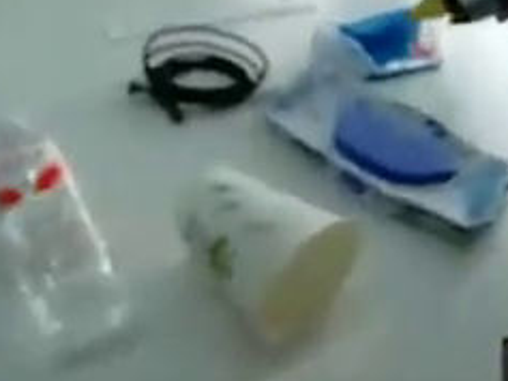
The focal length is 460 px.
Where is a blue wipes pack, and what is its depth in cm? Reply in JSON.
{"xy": [397, 148], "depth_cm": 33.3}
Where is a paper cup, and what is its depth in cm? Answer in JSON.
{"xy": [269, 255], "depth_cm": 19.4}
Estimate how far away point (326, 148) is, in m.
0.334
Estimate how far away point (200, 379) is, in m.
0.200
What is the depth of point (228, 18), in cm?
56.4
